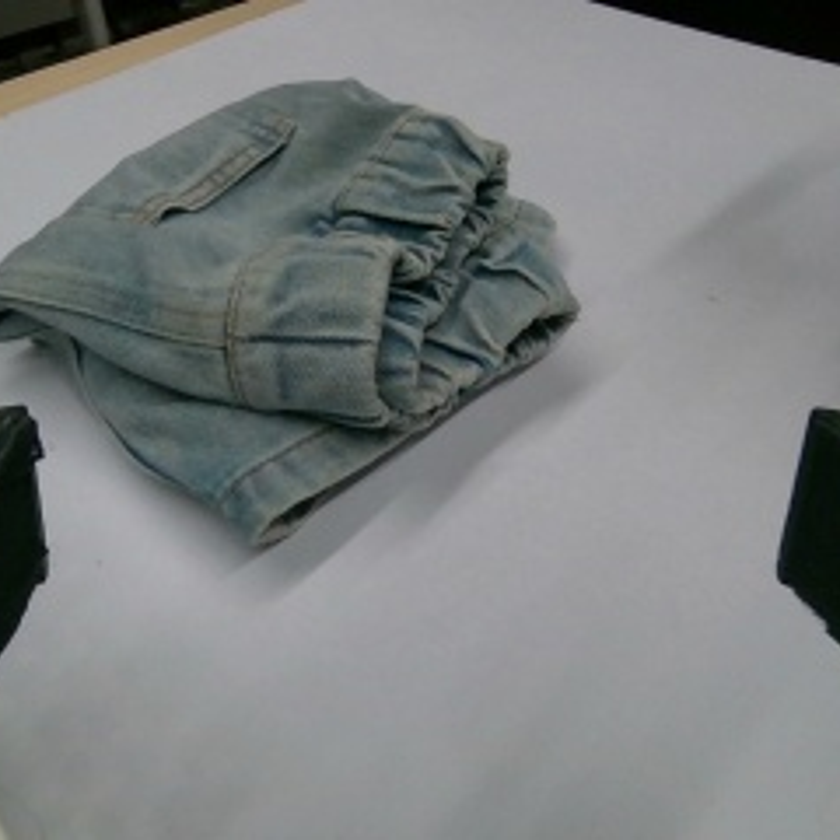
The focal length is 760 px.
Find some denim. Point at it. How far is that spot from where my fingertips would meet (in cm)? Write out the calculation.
Where the fingertips would meet: pixel (421, 434), depth ~ 11.2 cm
Denim: pixel (313, 295), depth ~ 21.8 cm
Ahead = object depth - fingertip depth = 21.8 - 11.2 = 10.6 cm
Right of the fingertips ~ -2.2 cm
Down from the fingertips ~ -3.8 cm
Total distance = sqrt(ahead**2 + right**2 + down**2) = sqrt(10.6**2 + (-2.2)**2 + (-3.8)**2) = 11.5 cm
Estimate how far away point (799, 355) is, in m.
0.291
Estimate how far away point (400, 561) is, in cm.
22.7
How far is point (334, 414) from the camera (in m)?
0.225
